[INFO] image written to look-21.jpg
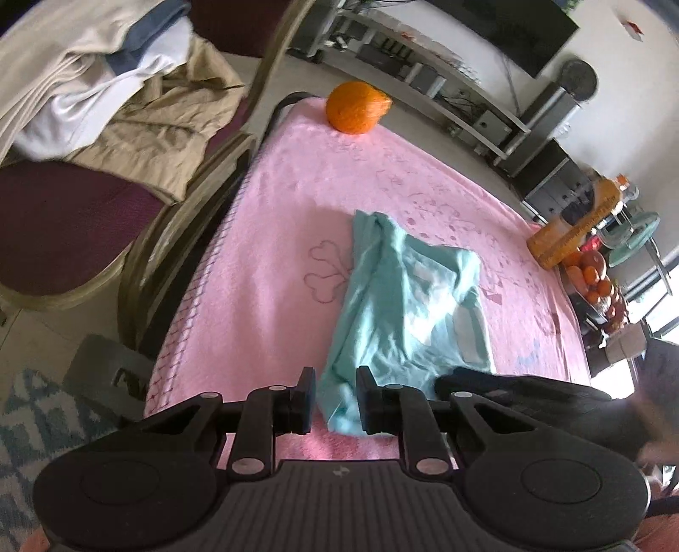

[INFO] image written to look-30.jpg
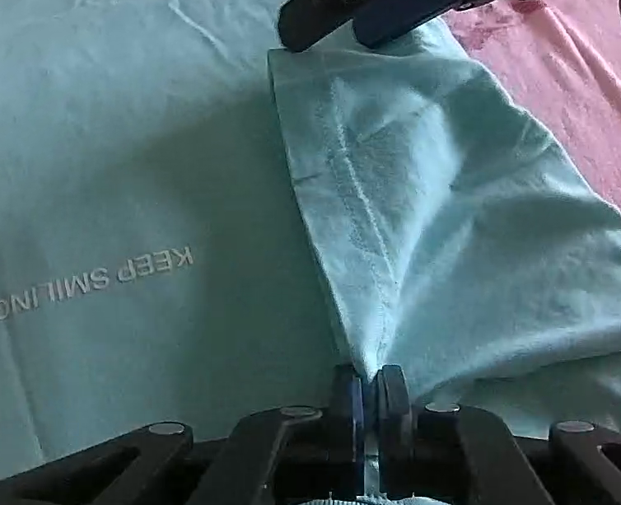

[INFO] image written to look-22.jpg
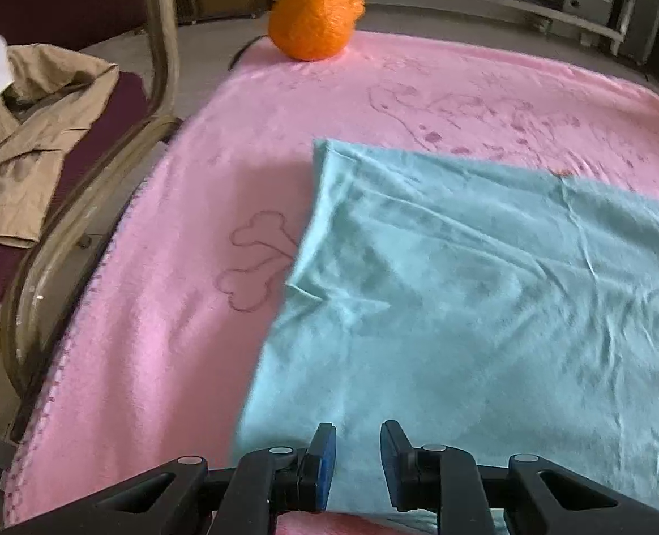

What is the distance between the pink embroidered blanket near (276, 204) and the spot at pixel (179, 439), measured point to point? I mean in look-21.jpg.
28.9 cm
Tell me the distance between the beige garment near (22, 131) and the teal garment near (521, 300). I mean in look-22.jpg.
37.2 cm
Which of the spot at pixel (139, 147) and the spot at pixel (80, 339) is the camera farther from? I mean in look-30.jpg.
the spot at pixel (139, 147)
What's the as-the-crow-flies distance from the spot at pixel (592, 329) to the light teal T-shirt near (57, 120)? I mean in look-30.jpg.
19.4 cm
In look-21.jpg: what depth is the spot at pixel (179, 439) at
6.4 cm
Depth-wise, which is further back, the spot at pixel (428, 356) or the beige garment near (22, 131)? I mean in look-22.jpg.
the beige garment near (22, 131)
